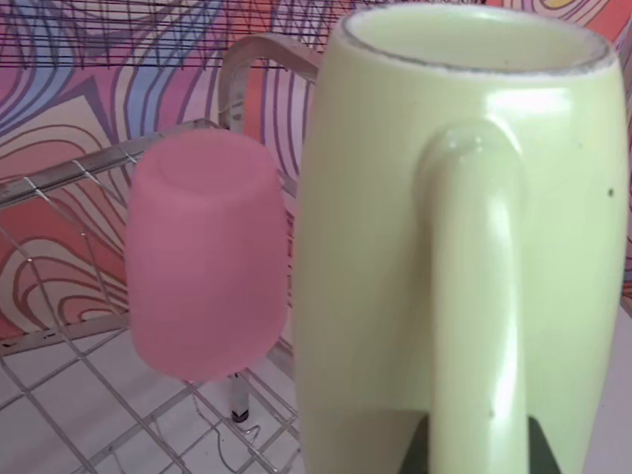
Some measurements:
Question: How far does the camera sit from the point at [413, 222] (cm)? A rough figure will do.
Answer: About 9cm from the camera.

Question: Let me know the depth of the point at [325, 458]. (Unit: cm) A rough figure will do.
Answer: It's about 12cm away.

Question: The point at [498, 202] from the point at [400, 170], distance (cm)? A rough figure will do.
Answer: Somewhere around 2cm.

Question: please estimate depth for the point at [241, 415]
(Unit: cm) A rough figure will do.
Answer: Its depth is about 60cm.

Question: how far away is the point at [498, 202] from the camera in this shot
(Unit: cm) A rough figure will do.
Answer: About 7cm.

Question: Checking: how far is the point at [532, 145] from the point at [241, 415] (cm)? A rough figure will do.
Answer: Roughly 56cm.

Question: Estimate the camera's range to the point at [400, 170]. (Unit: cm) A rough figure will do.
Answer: The depth is 9cm.

